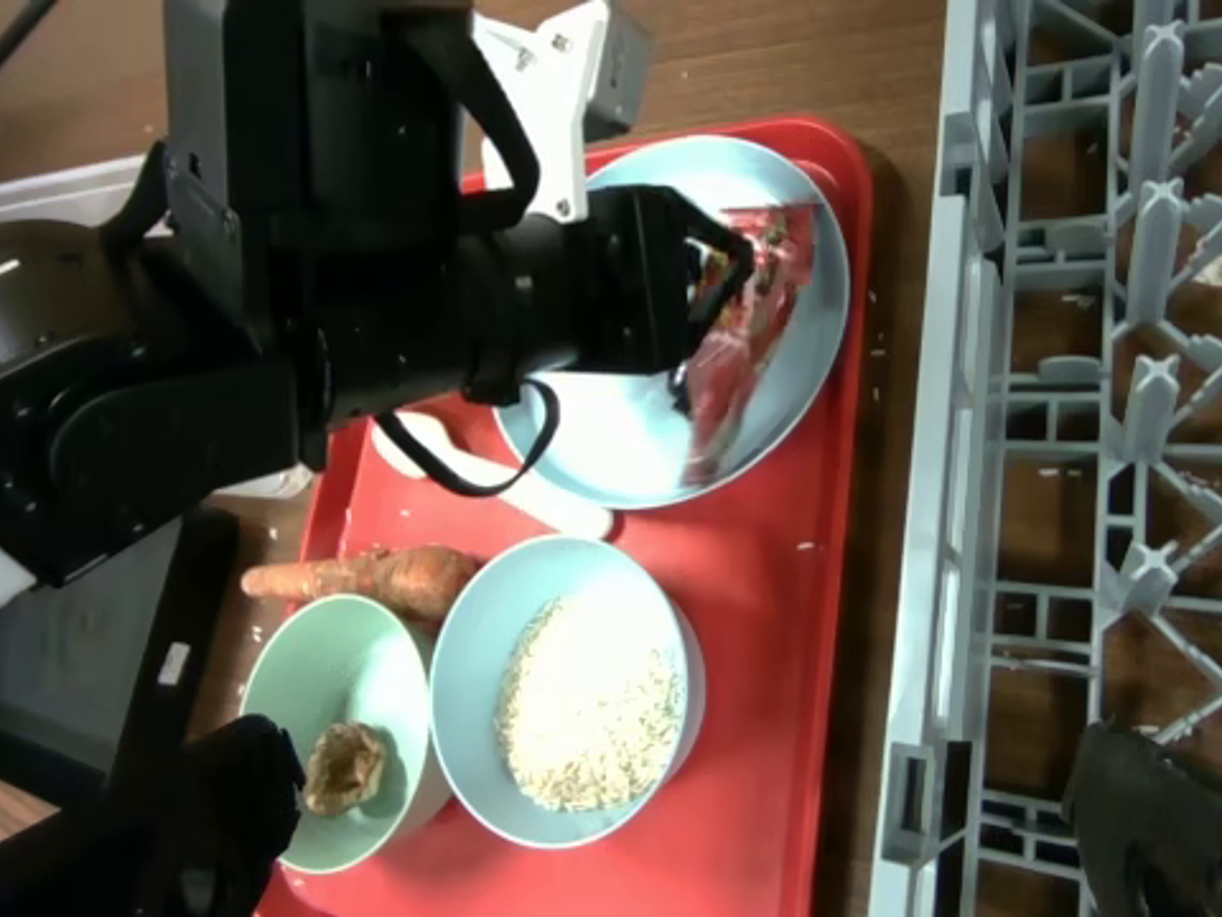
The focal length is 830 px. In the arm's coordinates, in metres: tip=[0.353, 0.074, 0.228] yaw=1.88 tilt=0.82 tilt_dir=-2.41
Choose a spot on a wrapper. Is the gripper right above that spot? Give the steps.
Wrapper: at (726, 357)
Going straight down, the gripper lands at: (892, 736)
Error right in the picture ≈ -0.073 m
Error up in the picture ≈ 0.152 m
Picture right, in the arm's axes = (cos(yaw), sin(yaw)) = (cos(1.88), sin(1.88)) = (-0.304, 0.953)
Picture up, in the arm's axes = (-sin(yaw), cos(yaw)) = (-0.953, -0.304)
Move = error right × picture right + error up × picture up = -0.073 × (-0.304, 0.953) + 0.152 × (-0.953, -0.304) = (-0.123, -0.116) m
New position = tip + move = (0.353, 0.074) + (-0.123, -0.116) = (0.230, -0.042) m
Distance to move = √((-0.123)² + (-0.116)²) = 0.169 m
Lined up (within 0.02 m)? 0.169 ≥ 0.02, so no
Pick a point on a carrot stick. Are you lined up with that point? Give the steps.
Carrot stick: at (370, 574)
Going straight down, the gripper lands at: (892, 736)
Error right in the picture ≈ -0.257 m
Error up in the picture ≈ 0.069 m
Picture right, in the arm's axes = (cos(yaw), sin(yaw)) = (cos(1.88), sin(1.88)) = (-0.304, 0.953)
Picture up, in the arm's axes = (-sin(yaw), cos(yaw)) = (-0.953, -0.304)
Move = error right × picture right + error up × picture up = -0.257 × (-0.304, 0.953) + 0.069 × (-0.953, -0.304) = (0.012, -0.266) m
New position = tip + move = (0.353, 0.074) + (0.012, -0.266) = (0.365, -0.192) m
Distance to move = √(0.012² + (-0.266)²) = 0.266 m
Lined up (within 0.02 m)? 0.266 ≥ 0.02, so no
